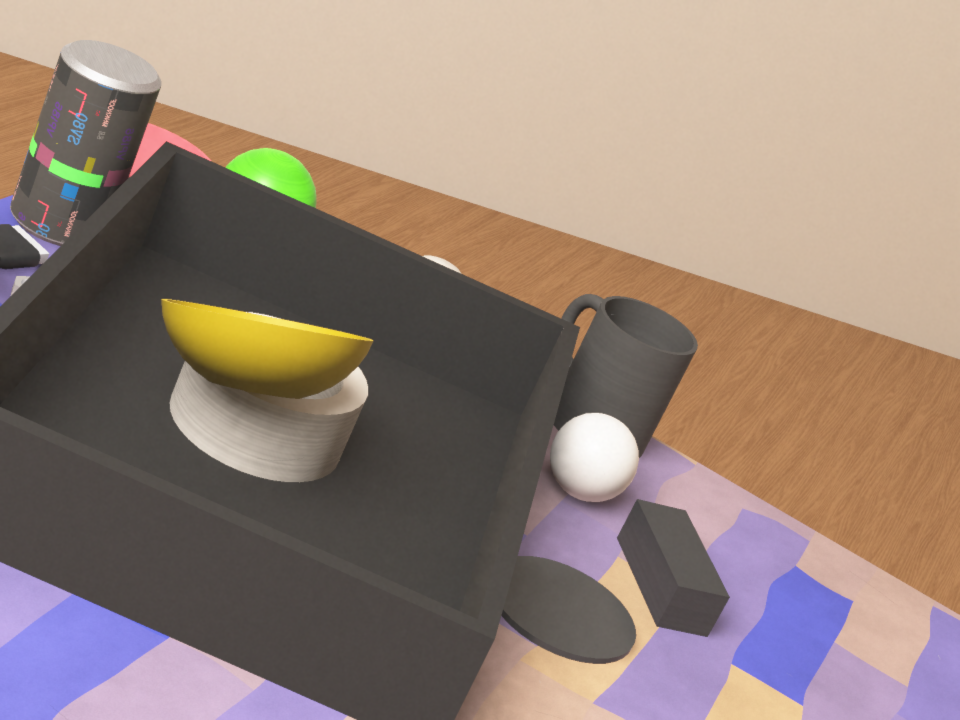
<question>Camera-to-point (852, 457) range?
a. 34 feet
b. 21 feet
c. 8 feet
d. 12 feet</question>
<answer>d</answer>
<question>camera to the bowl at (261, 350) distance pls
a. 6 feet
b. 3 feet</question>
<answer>b</answer>
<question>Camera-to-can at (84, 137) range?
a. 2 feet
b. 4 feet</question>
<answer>b</answer>
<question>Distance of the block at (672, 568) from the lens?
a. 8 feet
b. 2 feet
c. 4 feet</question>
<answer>c</answer>
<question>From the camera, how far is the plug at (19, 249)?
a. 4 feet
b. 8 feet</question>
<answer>a</answer>
